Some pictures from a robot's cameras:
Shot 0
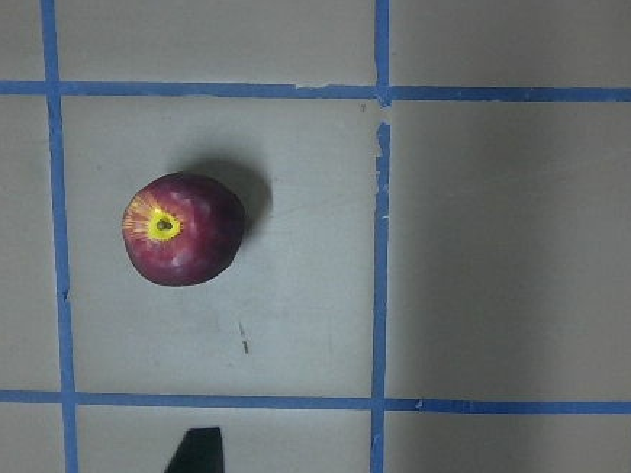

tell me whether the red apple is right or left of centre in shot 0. left
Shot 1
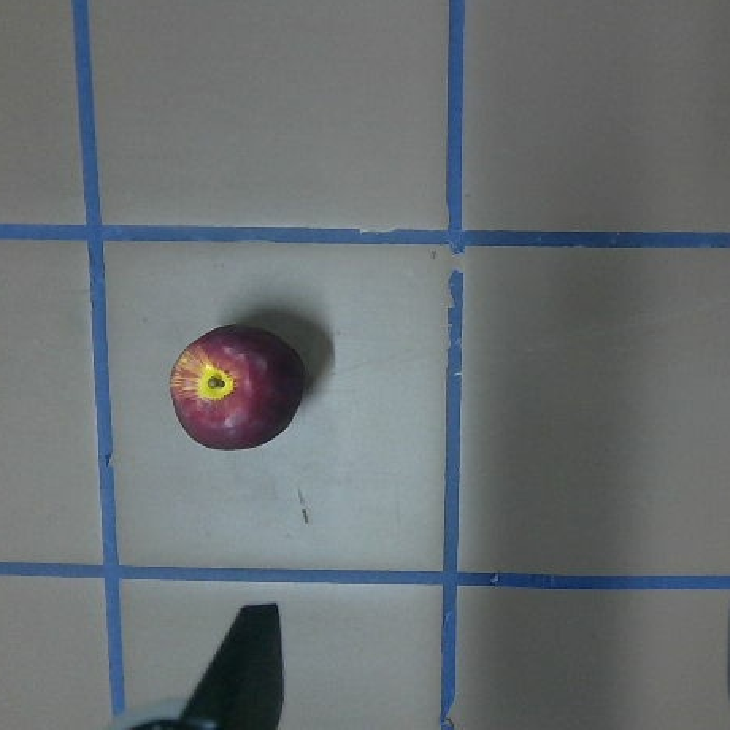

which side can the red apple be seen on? left
